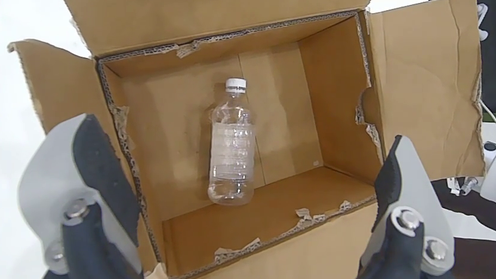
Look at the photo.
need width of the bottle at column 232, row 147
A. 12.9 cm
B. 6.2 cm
B

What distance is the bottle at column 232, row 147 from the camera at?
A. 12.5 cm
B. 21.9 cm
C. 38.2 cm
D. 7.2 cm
C

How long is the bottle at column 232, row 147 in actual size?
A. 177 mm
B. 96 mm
A

